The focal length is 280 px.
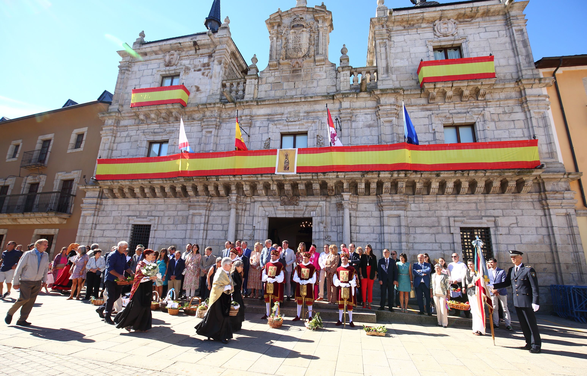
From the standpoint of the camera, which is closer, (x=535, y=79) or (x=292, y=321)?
(x=292, y=321)

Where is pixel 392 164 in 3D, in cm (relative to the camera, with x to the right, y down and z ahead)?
(416, -97, 1174)

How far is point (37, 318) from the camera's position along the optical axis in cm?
698

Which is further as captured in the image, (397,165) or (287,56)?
(287,56)

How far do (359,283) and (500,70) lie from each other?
1282 cm

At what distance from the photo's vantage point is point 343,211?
41.0 ft

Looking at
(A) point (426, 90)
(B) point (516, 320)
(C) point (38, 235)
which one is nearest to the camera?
(B) point (516, 320)

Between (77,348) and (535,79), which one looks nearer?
(77,348)

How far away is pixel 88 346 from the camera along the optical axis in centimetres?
521

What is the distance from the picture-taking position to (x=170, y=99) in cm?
1579

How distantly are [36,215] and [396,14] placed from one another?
23.8 m

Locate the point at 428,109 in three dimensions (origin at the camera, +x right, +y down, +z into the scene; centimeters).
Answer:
(656, -383, 1361)

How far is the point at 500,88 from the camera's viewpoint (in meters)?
13.2

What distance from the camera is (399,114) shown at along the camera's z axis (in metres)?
13.8

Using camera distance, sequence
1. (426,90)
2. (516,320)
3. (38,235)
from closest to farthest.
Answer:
(516,320), (426,90), (38,235)

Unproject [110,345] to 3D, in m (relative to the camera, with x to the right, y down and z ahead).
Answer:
(-3.47, 2.99, 5.32)

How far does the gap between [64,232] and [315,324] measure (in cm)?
1703

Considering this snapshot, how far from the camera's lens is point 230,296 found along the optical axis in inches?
247

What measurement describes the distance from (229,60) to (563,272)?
64.0 ft

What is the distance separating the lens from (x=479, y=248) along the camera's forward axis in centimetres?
685

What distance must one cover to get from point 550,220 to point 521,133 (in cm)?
400

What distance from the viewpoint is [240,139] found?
44.8ft

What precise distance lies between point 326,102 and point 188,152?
7.38m
